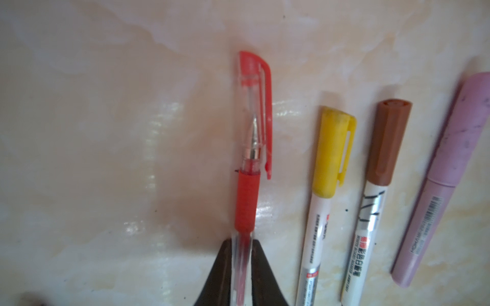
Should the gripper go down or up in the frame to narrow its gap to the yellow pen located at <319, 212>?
Up
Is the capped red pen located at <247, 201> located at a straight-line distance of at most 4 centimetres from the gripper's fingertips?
Yes
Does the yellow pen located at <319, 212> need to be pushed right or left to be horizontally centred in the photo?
Left
